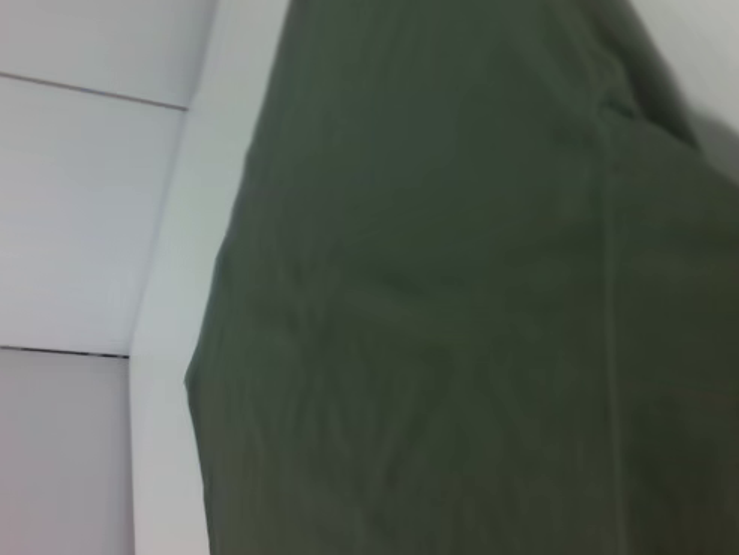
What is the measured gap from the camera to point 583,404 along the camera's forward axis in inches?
10.65

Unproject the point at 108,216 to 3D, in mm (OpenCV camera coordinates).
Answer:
(-307, -72, 1065)

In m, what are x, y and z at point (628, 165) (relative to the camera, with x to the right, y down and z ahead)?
(0.070, -0.030, 0.248)

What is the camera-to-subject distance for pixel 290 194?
1.921 ft

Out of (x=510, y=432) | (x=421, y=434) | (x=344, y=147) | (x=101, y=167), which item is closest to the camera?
(x=510, y=432)

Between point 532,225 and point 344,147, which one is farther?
point 344,147

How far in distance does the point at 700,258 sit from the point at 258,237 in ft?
1.499

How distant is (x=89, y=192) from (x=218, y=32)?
0.863 ft

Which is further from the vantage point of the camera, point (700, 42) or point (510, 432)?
point (510, 432)

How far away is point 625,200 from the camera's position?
24.8cm

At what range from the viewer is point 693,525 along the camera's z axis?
0.722 feet

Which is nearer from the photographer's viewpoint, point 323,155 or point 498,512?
point 498,512

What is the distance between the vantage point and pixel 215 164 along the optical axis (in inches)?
32.98

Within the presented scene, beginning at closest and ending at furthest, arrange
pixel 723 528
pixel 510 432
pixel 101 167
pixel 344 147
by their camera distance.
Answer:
1. pixel 723 528
2. pixel 510 432
3. pixel 344 147
4. pixel 101 167

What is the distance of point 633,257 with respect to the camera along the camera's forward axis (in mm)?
248

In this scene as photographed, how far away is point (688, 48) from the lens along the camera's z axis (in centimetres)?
25.6

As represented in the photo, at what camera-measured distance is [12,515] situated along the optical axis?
1.010 metres

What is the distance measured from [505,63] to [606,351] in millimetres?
127

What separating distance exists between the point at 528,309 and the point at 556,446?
0.047m

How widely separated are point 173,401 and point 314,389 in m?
0.439

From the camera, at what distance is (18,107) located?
0.948m

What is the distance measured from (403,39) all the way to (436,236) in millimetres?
115

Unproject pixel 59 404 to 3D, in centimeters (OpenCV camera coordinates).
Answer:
(-38.7, 15.8, 113.6)
